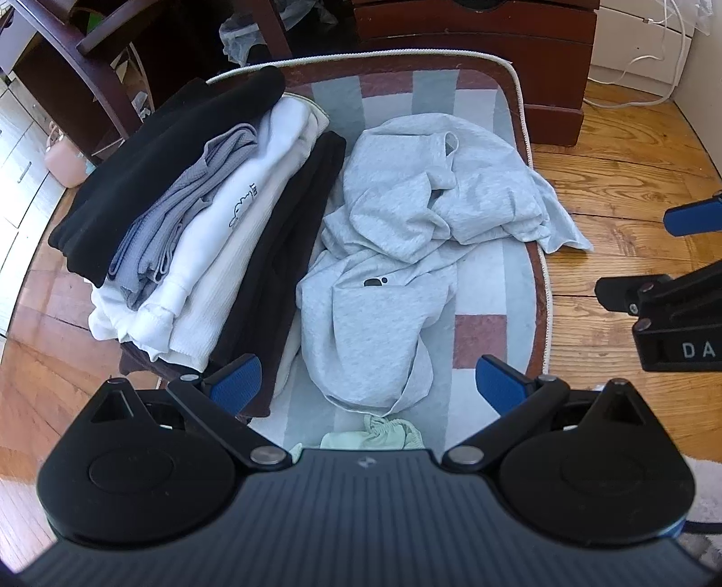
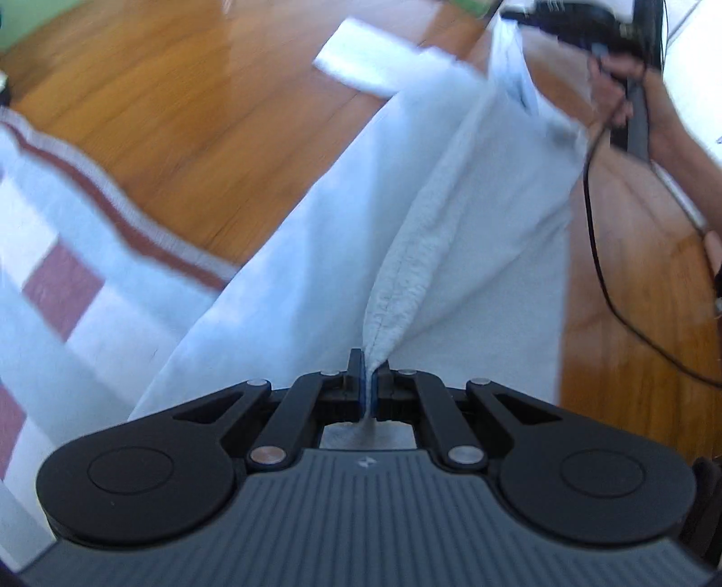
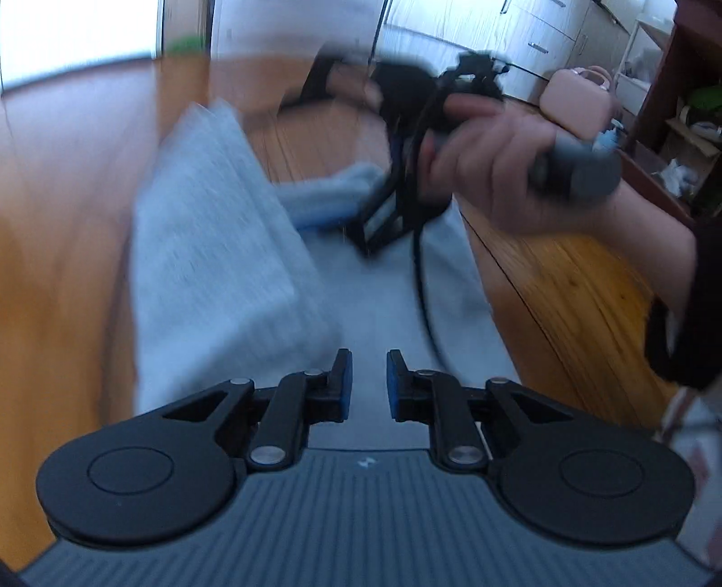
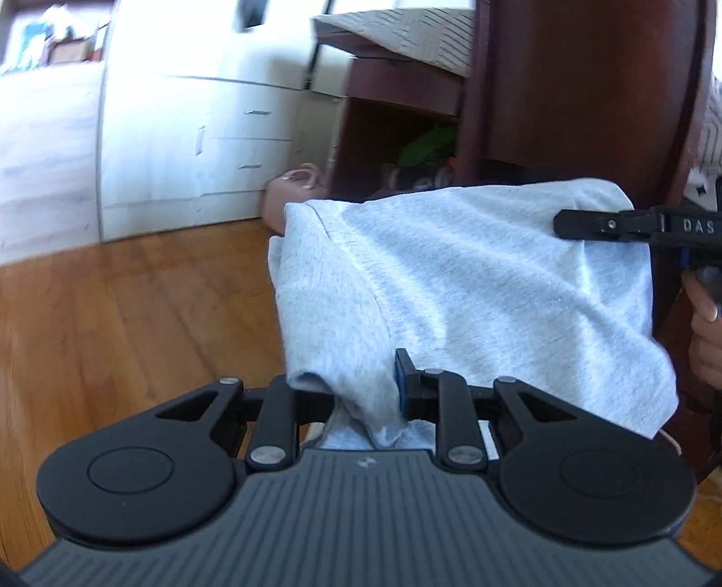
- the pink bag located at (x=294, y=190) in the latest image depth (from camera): 116 cm
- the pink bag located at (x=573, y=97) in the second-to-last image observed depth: 88 cm
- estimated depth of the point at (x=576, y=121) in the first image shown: 43 cm
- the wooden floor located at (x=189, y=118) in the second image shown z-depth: 27 cm
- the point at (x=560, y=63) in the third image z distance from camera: 90 cm
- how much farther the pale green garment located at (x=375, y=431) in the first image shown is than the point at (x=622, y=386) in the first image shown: 27 cm
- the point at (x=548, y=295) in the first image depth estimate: 39 cm
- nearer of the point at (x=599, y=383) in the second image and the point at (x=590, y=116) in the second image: the point at (x=599, y=383) in the second image
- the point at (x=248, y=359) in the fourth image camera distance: 70 cm
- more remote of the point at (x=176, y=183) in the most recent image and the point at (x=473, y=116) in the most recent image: the point at (x=176, y=183) in the most recent image
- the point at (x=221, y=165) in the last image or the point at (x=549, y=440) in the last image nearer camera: the point at (x=549, y=440) in the last image
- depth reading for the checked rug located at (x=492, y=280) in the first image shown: 42 cm
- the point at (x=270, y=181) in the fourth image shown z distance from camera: 124 cm
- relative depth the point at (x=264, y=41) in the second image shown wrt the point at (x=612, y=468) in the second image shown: 31 cm
